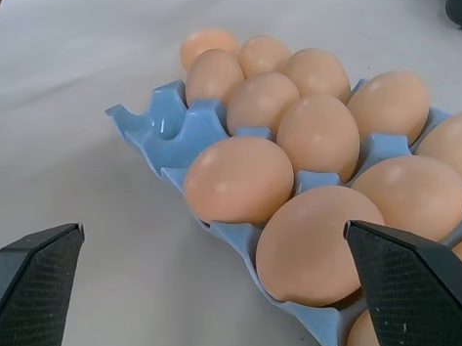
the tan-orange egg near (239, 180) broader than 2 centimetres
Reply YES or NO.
YES

